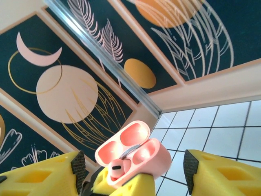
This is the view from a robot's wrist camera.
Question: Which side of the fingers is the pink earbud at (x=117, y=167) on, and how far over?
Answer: 0.013 m left.

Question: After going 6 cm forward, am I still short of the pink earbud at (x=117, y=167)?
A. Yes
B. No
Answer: B.

